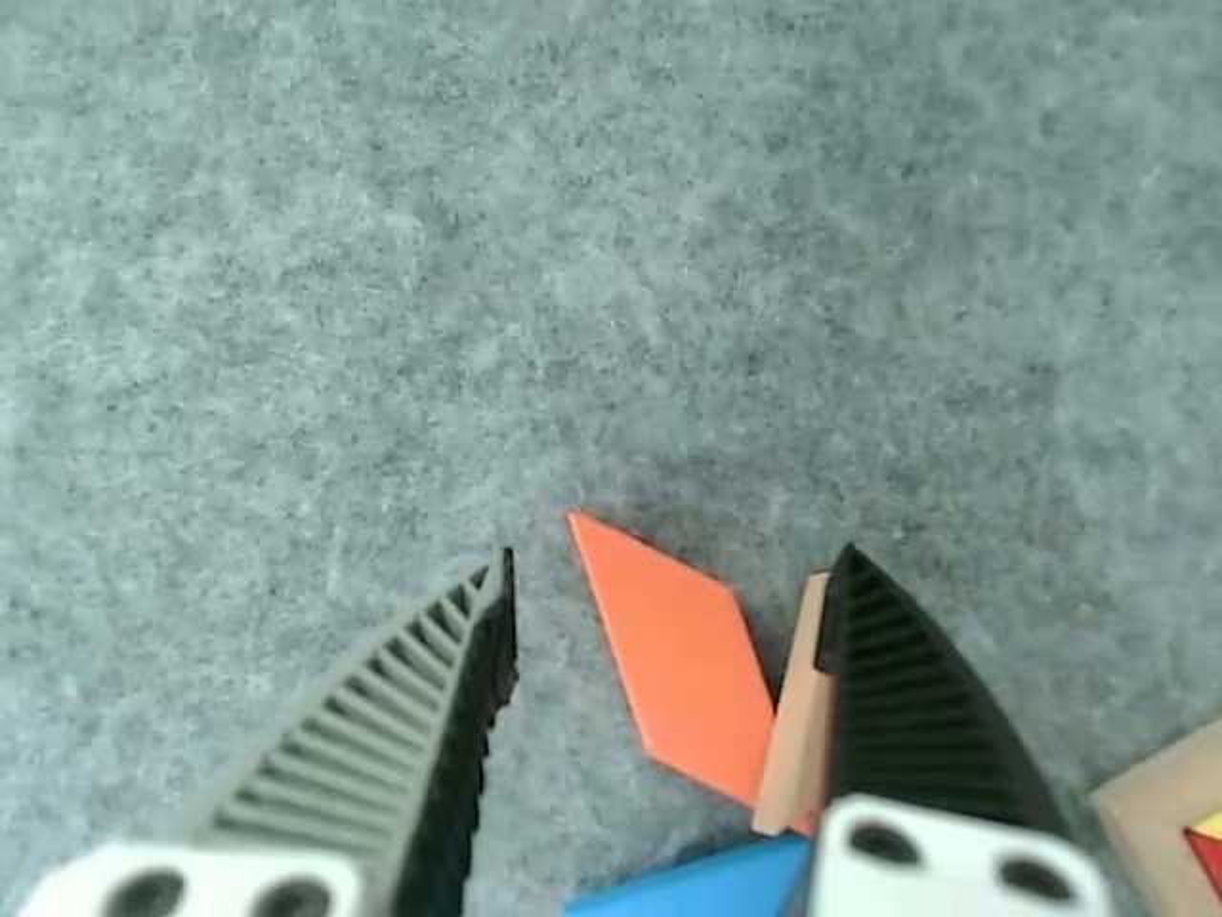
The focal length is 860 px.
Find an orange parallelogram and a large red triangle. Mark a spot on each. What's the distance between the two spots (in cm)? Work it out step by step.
Orange parallelogram: at (676, 629), depth: about 16.2 cm
Large red triangle: at (1207, 849), depth: about 15.5 cm
Offset across the image: about 10.3 cm
Depth offset = 16.2 - 15.5 = 0.7 cm
Straight-line distance = sqrt(offset across the image^2 + depth offset^2) = sqrt(10.3^2 + 0.7^2) = 10.3 cm
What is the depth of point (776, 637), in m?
0.170
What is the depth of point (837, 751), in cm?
8.8
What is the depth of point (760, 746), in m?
0.159
